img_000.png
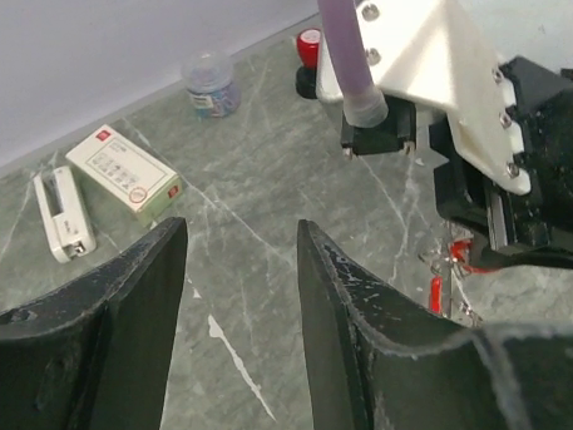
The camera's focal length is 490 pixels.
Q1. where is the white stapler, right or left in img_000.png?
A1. left

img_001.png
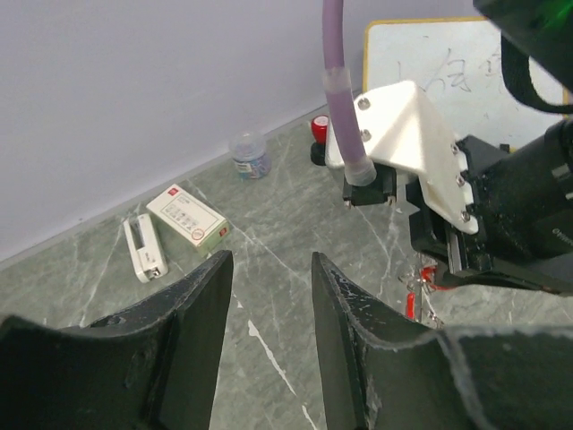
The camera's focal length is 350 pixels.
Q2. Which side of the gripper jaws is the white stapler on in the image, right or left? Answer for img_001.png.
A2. left

